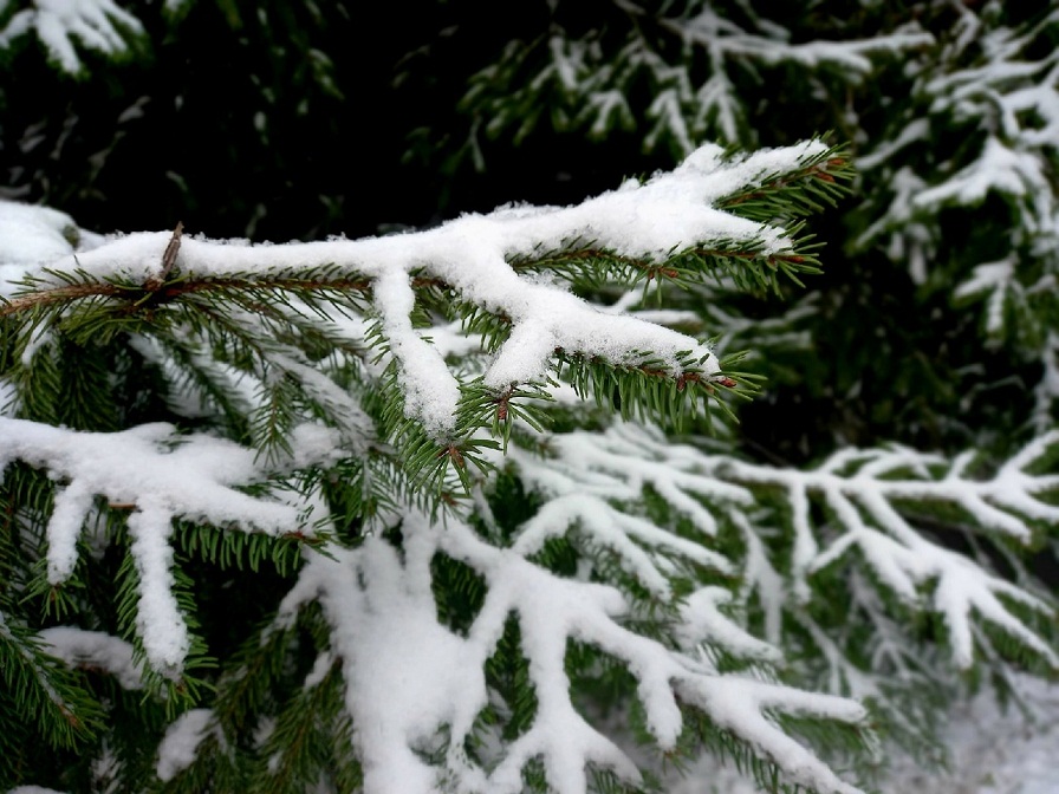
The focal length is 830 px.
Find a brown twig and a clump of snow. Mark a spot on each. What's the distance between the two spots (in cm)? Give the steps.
Brown twig: at (167, 260), depth ≈ 46.5 cm
Clump of snow: at (491, 271), depth ≈ 43.9 cm
Difference in the image plane ≈ 18.4 cm
Depth difference = 46.5 - 43.9 = 2.6 cm
Total distance = sqrt(difference in the image plane^2 + depth difference^2) = sqrt(18.4^2 + 2.6^2) = 18.6 cm
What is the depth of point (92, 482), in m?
0.491
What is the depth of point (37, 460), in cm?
49.3
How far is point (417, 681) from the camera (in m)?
0.615
